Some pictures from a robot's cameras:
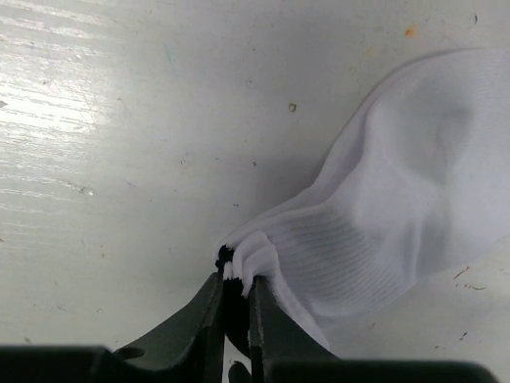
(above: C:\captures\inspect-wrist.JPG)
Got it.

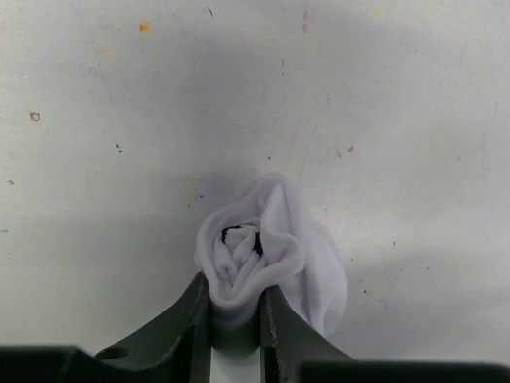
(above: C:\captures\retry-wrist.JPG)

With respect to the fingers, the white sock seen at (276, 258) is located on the right.
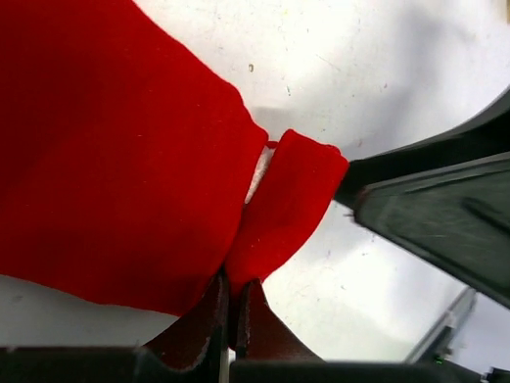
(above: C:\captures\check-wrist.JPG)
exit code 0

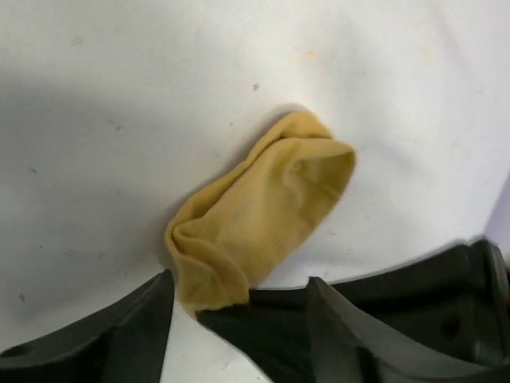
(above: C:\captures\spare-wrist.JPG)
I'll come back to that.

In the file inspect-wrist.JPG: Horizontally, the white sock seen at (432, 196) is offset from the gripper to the right.
